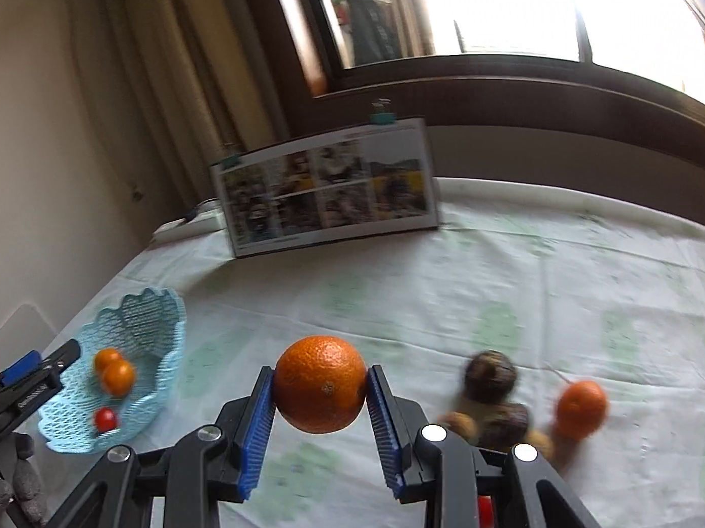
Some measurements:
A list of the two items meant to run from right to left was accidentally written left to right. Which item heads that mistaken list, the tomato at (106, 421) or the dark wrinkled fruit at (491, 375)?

the tomato

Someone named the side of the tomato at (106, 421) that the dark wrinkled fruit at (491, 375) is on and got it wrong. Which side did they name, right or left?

left

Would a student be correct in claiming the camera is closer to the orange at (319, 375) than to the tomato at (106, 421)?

yes

